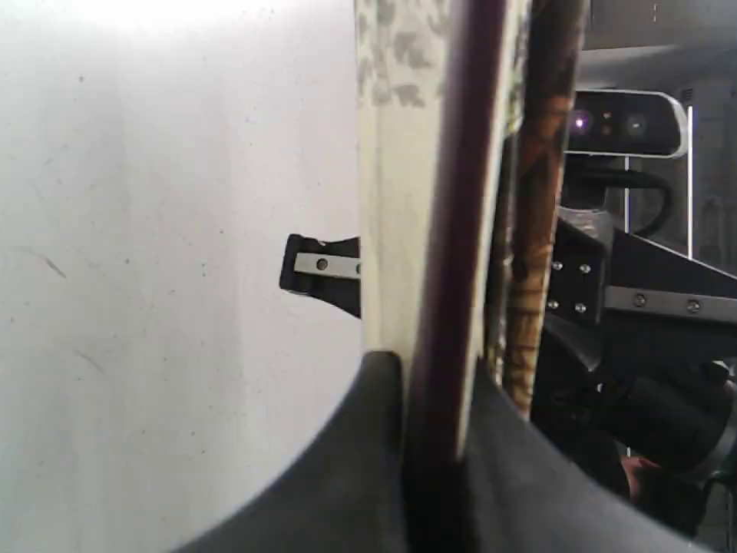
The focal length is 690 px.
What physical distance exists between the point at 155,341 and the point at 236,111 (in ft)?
0.41

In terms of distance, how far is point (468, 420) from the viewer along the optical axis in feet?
0.30

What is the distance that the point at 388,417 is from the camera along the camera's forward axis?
9.1 centimetres

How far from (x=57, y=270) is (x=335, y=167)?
0.33 meters

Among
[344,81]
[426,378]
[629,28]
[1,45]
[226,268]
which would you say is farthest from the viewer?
[629,28]

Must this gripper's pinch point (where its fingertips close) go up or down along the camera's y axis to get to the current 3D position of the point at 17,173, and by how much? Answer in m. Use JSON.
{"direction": "up", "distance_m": 0.049}

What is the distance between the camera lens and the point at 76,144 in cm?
20.6

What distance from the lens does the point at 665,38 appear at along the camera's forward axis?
4547 millimetres

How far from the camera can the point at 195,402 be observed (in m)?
0.28

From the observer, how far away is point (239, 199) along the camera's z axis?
0.33 metres

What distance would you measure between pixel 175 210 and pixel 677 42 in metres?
5.03

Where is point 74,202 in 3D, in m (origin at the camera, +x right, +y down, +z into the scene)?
(-0.085, -0.022, 0.206)

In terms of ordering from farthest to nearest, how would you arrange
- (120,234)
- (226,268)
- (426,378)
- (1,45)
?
(226,268)
(120,234)
(1,45)
(426,378)

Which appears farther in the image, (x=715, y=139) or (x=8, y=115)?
(x=715, y=139)

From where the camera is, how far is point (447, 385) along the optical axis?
0.282 ft

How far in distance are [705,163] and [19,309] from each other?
5251mm

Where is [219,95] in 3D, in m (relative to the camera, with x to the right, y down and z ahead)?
(-0.066, -0.080, 0.306)

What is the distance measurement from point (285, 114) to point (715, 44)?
16.135ft

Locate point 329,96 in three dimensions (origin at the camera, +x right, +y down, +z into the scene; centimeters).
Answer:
(-2.8, -13.0, 49.5)

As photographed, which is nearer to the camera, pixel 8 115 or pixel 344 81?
pixel 8 115

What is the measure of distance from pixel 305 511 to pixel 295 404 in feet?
1.14

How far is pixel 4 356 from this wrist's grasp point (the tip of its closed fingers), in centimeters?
11.4

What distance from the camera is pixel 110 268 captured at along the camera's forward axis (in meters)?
0.23

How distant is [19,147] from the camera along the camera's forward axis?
7.23 inches

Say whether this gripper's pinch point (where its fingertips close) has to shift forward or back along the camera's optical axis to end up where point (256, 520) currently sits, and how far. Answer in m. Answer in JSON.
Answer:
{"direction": "back", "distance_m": 0.054}

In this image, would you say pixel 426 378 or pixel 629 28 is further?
pixel 629 28

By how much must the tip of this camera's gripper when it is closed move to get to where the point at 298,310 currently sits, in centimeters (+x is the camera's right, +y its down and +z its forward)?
(-5.1, -0.2, 29.5)
